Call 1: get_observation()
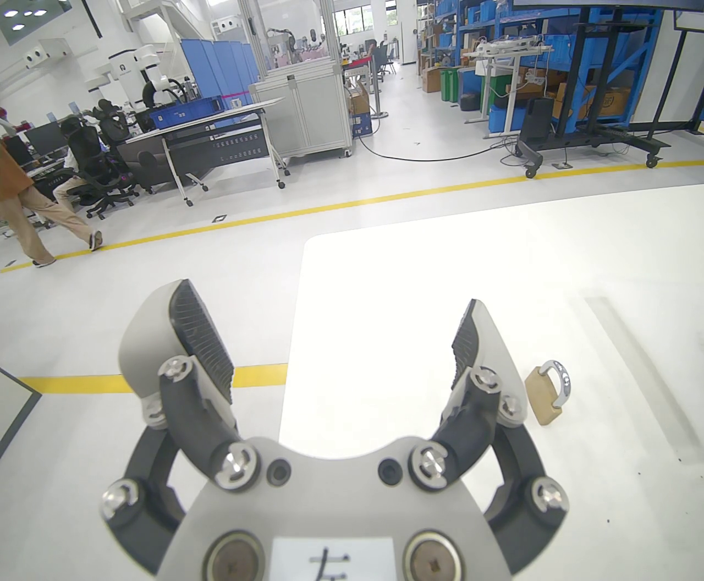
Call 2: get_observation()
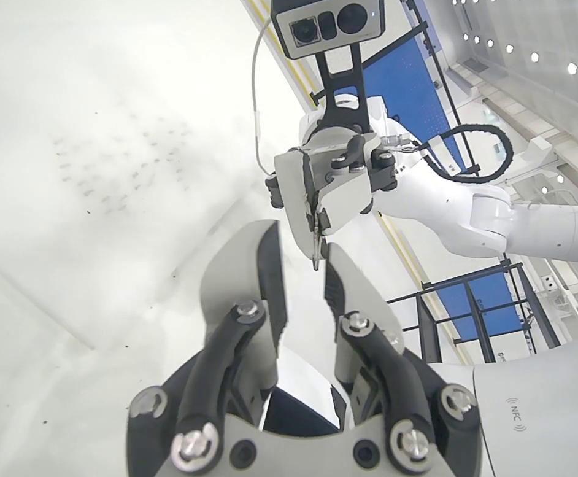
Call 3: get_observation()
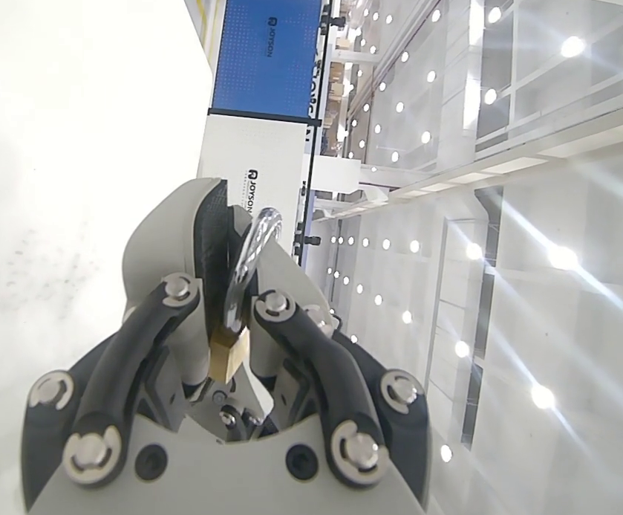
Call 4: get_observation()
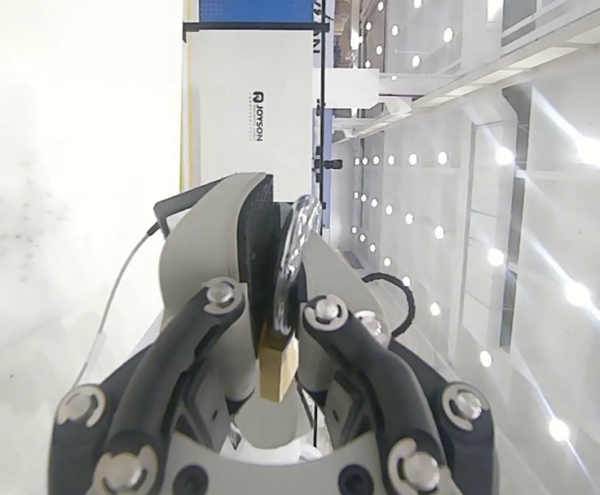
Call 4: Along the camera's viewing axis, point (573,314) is 5.7 metres out.
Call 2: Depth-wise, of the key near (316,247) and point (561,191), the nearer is the key near (316,247).
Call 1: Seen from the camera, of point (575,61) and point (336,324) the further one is point (575,61).
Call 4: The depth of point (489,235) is 7.0 metres.
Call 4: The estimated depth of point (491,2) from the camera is 5.9 metres.
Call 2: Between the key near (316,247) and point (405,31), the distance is 3.0 metres.
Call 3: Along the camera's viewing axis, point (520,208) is 6.5 metres out.
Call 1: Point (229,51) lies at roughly 5.6 metres from the camera.
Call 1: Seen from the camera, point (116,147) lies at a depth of 3.0 metres.
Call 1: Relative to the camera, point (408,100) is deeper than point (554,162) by 2.5 metres.
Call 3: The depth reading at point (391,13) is 7.3 metres.
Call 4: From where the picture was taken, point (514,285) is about 6.6 metres away.
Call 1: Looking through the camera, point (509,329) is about 0.3 metres away.
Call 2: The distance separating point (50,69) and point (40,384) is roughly 0.2 metres.
